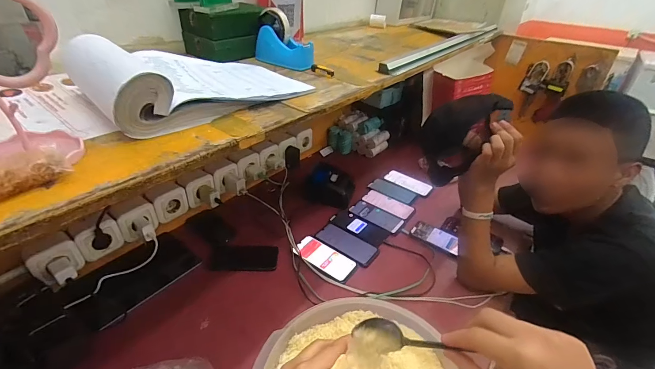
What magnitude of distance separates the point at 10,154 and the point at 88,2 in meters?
0.413

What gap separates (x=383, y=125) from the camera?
1340 millimetres

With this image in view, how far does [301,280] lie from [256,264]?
0.123 meters

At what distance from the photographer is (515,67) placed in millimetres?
1398

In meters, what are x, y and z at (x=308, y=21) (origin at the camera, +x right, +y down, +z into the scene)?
(-0.073, -0.630, 1.269)

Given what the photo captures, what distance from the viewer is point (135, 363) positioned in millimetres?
650

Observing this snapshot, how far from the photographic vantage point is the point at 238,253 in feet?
2.628

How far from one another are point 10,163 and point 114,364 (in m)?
0.488

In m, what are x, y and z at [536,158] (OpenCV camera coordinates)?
(0.448, -0.056, 0.704)

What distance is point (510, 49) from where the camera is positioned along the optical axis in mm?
1423

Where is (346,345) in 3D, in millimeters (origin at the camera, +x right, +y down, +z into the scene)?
(19, 160, 326)

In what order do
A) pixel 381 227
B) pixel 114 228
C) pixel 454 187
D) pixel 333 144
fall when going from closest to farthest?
pixel 114 228, pixel 381 227, pixel 454 187, pixel 333 144

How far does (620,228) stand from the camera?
0.681 meters

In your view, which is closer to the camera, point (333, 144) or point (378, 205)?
point (378, 205)

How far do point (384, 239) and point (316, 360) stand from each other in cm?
64.6

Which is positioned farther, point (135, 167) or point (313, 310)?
point (313, 310)

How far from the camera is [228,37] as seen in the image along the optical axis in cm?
71.7

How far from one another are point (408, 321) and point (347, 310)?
8.7cm

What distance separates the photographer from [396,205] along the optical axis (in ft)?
3.407

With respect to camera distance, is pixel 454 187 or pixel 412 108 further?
pixel 412 108

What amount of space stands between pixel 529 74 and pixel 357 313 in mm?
1355

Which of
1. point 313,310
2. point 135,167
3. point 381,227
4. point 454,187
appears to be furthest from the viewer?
point 454,187

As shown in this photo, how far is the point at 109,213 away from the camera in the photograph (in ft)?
2.337
